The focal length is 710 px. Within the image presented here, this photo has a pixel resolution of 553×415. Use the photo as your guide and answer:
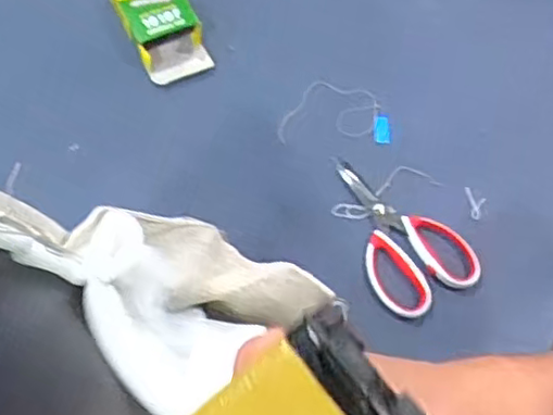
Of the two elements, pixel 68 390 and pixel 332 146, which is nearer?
pixel 68 390

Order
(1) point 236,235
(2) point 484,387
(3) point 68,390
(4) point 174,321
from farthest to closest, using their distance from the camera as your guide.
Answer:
(1) point 236,235 → (4) point 174,321 → (3) point 68,390 → (2) point 484,387

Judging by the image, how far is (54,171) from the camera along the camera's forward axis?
0.787 metres

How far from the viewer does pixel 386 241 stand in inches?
28.37

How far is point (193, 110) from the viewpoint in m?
0.801

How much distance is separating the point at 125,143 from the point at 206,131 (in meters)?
0.092

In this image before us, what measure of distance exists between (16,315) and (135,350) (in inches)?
3.61

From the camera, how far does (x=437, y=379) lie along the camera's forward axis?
0.256 metres

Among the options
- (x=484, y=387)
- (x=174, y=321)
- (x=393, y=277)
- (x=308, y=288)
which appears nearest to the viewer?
(x=484, y=387)

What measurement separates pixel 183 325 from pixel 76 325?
100 mm

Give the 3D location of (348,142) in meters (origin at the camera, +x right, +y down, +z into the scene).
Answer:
(0.080, -0.072, 0.789)

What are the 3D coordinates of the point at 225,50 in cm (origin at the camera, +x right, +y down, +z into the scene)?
(-6.2, -19.1, 86.4)

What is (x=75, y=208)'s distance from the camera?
783mm

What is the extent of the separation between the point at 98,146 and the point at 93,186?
1.78 inches

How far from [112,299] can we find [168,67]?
413 mm

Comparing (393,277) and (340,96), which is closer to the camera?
(393,277)

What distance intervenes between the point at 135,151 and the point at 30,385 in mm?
371

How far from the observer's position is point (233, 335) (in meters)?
0.579

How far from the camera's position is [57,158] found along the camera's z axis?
790 millimetres

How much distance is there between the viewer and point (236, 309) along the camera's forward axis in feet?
1.918

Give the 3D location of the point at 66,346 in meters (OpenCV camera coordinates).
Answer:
(-0.140, 0.093, 0.478)

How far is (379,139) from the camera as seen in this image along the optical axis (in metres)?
0.799

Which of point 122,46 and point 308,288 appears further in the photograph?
point 122,46
